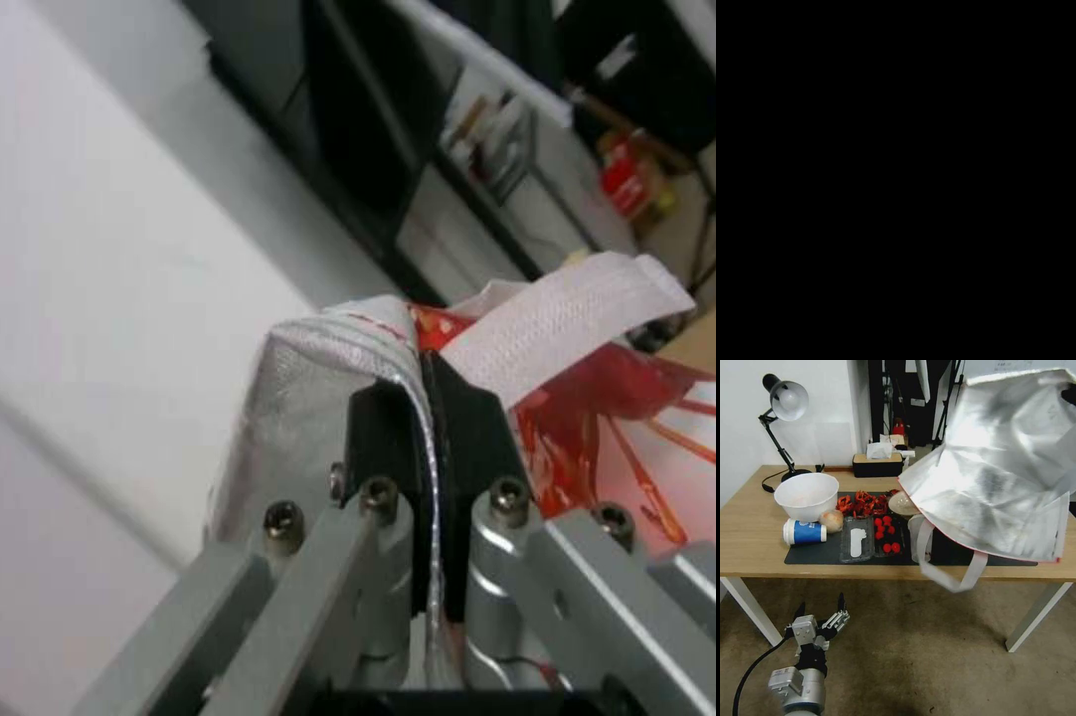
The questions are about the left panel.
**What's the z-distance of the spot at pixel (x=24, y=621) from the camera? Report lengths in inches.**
Somewhere near 44.5 in.

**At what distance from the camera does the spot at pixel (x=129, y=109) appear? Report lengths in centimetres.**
Close to 80.2 cm.

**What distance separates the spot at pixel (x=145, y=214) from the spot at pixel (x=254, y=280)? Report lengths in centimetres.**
Around 21.3 cm.

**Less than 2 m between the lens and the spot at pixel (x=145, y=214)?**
Yep

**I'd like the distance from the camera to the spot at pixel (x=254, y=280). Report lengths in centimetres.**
Maybe 88.3 cm.

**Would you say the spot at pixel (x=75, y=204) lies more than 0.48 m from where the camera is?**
Yep

